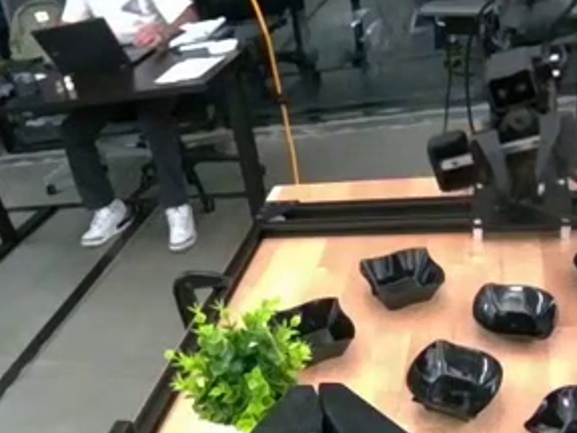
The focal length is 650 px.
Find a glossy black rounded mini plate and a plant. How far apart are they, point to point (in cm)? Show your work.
Glossy black rounded mini plate: at (457, 373), depth ≈ 59.9 cm
Plant: at (239, 371), depth ≈ 54.6 cm
Gap in the image plane ≈ 20.0 cm
Depth gap = 59.9 - 54.6 = 5.3 cm
Distance = √(gap in the image plane² + depth gap²) = √(20.0² + 5.3²) = 20.7 cm
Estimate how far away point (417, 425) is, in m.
0.612
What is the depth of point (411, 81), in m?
3.483
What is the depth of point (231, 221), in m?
2.706
